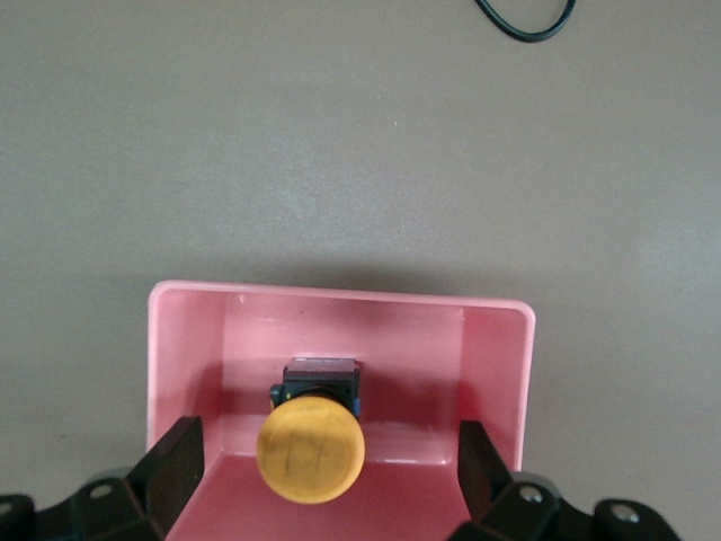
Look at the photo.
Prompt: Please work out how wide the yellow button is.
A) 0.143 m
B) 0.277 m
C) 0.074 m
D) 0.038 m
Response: D

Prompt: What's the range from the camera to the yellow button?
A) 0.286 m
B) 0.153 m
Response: B

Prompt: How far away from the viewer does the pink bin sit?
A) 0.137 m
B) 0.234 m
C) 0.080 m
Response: B

